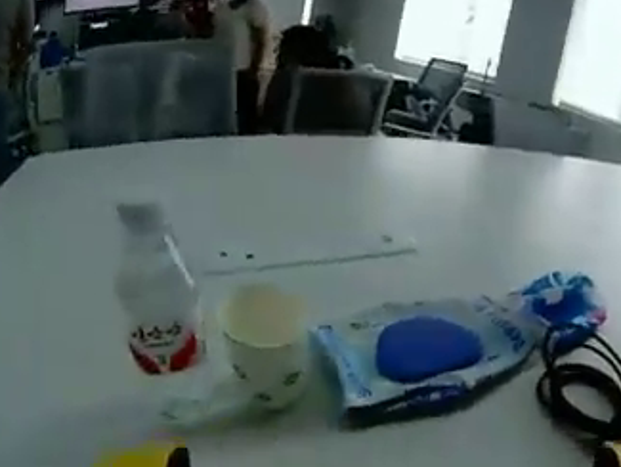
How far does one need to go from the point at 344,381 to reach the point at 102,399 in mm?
218

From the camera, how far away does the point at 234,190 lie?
2.360 feet

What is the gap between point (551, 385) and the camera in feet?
1.03

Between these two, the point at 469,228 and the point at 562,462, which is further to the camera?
the point at 469,228

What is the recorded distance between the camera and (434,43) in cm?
402.1

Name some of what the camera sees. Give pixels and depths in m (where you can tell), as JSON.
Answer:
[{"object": "water bottle", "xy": [157, 316]}, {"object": "coiled black cable", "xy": [587, 387]}, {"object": "thin white strip", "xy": [308, 253], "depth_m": 0.532}, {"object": "blue wipes pack", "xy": [564, 295], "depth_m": 0.397}, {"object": "paper cup", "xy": [264, 343], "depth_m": 0.264}]

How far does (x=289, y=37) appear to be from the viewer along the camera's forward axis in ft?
6.39

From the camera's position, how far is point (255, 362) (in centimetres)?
26.9

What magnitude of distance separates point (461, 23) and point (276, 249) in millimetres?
4067

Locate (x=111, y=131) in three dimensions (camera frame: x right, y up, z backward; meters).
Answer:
(-0.591, 0.295, -1.057)

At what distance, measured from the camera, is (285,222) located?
0.61 m

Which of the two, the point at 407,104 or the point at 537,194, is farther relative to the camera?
the point at 407,104

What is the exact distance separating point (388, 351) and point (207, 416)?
0.17m

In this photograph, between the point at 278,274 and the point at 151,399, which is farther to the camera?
the point at 278,274

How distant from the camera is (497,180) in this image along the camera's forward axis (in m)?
0.88

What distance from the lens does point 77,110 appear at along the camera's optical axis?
3.331ft

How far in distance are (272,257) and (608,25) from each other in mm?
3011

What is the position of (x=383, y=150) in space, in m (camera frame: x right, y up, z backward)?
(0.180, 0.214, -1.016)
